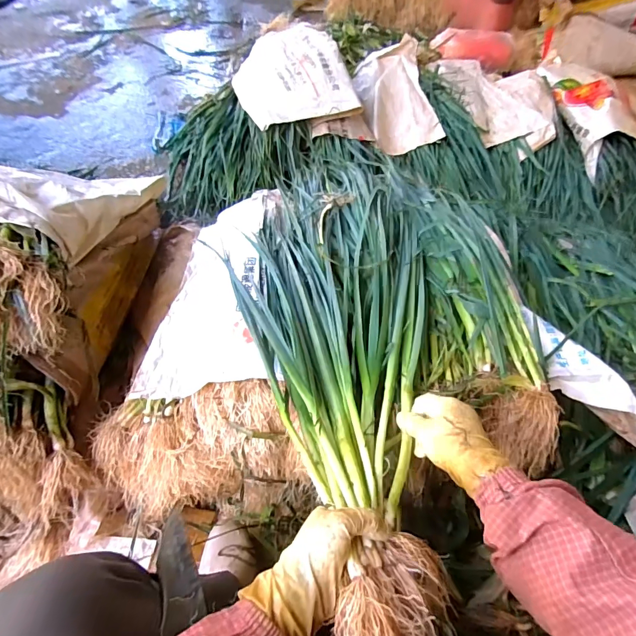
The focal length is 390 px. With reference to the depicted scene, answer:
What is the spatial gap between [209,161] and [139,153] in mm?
440

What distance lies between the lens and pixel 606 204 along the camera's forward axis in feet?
4.011

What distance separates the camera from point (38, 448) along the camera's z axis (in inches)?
22.94

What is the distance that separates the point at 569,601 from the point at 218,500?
581 mm

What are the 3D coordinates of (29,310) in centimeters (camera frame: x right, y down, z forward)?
(-41.3, -1.0, 55.9)

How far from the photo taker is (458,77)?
4.787 feet

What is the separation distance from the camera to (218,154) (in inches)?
47.32

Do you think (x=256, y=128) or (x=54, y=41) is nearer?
(x=256, y=128)

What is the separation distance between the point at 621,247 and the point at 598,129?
1.460ft

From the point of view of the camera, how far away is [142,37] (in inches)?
84.53

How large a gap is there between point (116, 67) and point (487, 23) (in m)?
1.898

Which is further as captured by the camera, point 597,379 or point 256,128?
point 256,128

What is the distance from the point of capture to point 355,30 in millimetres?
1805

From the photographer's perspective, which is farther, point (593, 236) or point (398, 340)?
point (593, 236)

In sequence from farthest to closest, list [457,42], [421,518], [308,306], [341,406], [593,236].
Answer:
[457,42] > [593,236] > [421,518] > [308,306] > [341,406]

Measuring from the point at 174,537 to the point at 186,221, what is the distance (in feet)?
2.661

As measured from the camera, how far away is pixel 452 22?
214.8 centimetres

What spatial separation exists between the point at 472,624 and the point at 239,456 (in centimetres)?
46.2

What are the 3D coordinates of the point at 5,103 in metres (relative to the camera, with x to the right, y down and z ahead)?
(-1.317, -0.903, 1.645)

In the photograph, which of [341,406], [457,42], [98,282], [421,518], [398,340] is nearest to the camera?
[341,406]

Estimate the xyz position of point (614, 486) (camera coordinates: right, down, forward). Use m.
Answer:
(0.513, 0.291, 0.674)

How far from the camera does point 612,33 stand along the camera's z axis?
1.871 m

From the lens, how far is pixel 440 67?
1.449 metres
